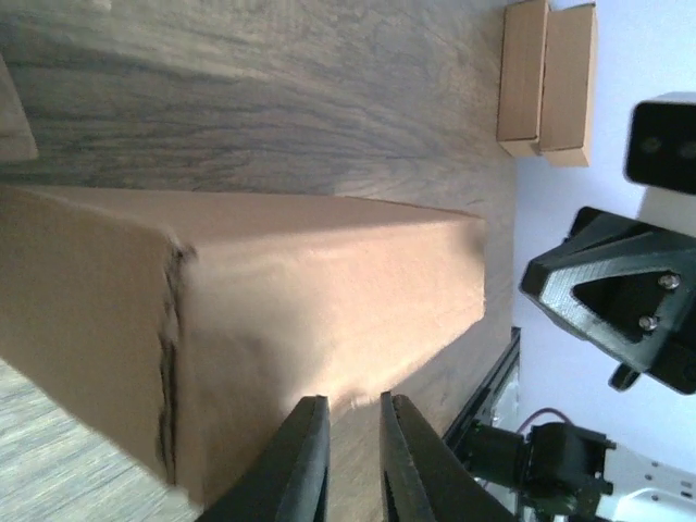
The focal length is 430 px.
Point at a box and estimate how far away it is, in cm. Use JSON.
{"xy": [525, 19], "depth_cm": 54.8}
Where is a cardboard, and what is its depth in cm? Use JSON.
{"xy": [177, 318], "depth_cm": 7.4}
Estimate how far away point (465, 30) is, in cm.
44.9
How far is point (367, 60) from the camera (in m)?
0.292
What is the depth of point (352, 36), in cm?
27.6
